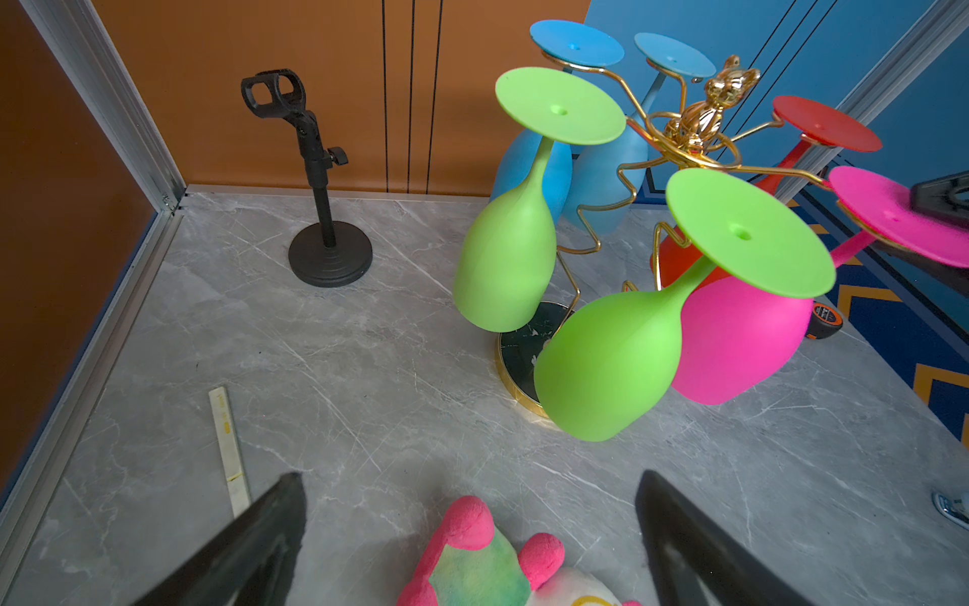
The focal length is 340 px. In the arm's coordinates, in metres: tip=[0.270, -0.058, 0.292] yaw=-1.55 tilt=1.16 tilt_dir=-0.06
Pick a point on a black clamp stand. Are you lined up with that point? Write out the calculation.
Black clamp stand: pixel (331, 251)
Going straight down, the gripper lands at: (414, 567)
Gap right in the picture ≈ -0.148 m
Gap up in the picture ≈ 0.329 m
Picture right, in the arm's axes = (cos(yaw), sin(yaw)) = (cos(-1.55), sin(-1.55)) = (0.021, -1.000)
Picture up, in the arm's axes = (-sin(yaw), cos(yaw)) = (1.000, 0.021)
Move = gap right × picture right + gap up × picture up = -0.148 × (0.021, -1.000) + 0.329 × (1.000, 0.021) = (0.326, 0.155) m
New position = tip + move = (0.270, -0.058) + (0.326, 0.155) = (0.596, 0.097) m
Distance to move = √(0.326² + 0.155²) = 0.361 m
Lined up (within 0.02 m)? 0.361 ≥ 0.02, so no
